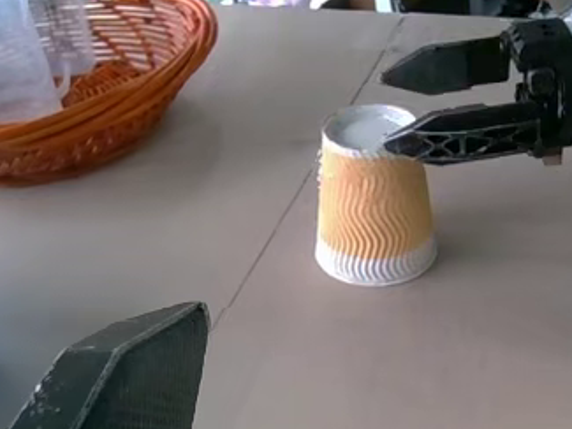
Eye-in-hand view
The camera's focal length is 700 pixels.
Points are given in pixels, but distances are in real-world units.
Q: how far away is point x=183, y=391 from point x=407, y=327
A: A string stretched from point x=407, y=327 to point x=183, y=391 would measure 281 mm.
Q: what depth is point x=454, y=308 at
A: Looking through the camera, point x=454, y=308 is about 364 mm away.
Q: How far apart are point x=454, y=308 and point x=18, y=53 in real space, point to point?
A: The actual distance between point x=454, y=308 and point x=18, y=53 is close to 333 mm.
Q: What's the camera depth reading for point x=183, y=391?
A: Looking through the camera, point x=183, y=391 is about 90 mm away.
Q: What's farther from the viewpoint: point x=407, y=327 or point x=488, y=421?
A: In this photo, of point x=407, y=327 and point x=488, y=421, the more distant one is point x=407, y=327.
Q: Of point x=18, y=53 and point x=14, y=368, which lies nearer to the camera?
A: Between point x=18, y=53 and point x=14, y=368, the one that comes first in depth is point x=14, y=368.
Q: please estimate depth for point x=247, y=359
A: Point x=247, y=359 lies at roughly 355 mm from the camera.
